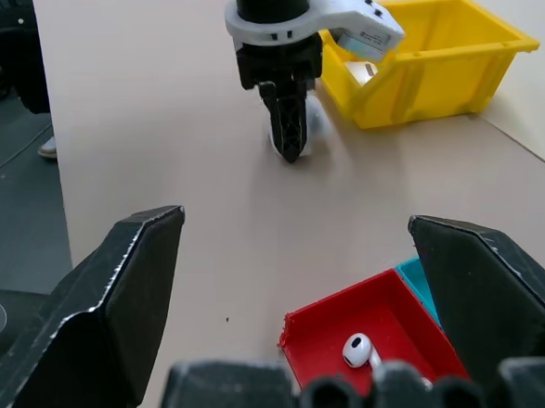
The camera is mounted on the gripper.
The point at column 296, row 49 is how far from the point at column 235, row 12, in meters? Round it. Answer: 0.05 m
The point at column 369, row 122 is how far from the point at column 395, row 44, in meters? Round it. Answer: 0.08 m
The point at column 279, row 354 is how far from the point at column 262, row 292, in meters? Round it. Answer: 0.04 m
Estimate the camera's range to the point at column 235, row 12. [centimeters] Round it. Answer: 25 cm
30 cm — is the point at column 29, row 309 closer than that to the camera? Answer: nope
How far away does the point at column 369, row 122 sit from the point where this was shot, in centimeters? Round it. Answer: 34 cm
